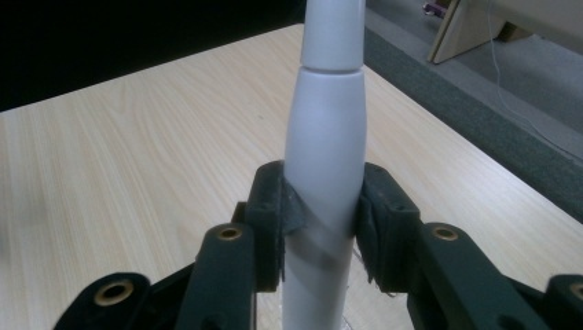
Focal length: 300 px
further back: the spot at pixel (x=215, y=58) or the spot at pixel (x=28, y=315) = The spot at pixel (x=215, y=58).
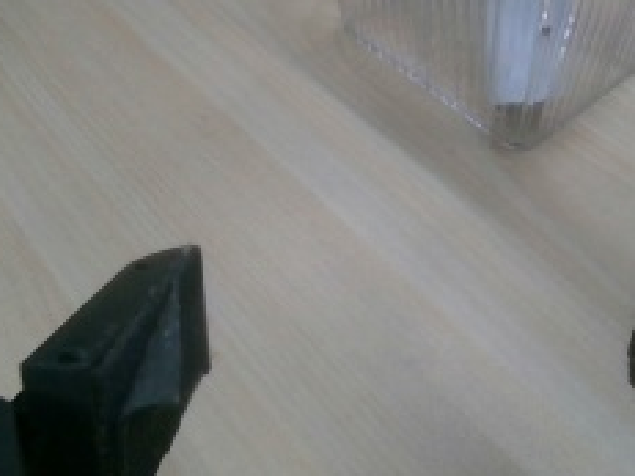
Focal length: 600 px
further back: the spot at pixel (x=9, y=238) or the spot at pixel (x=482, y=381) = The spot at pixel (x=9, y=238).
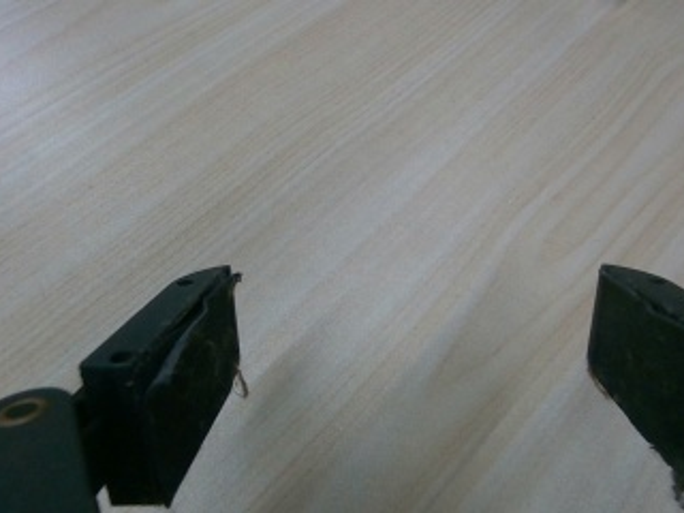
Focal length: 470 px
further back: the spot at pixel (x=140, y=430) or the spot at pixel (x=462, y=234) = The spot at pixel (x=462, y=234).
